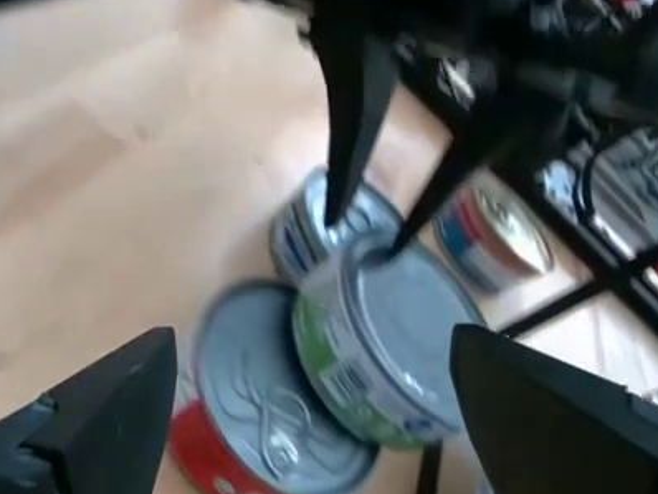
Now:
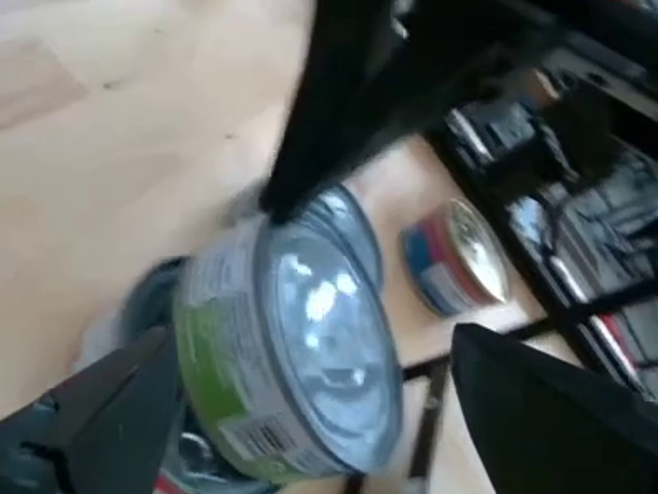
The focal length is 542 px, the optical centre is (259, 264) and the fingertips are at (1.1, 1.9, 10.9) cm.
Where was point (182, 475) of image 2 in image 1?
[275, 476]
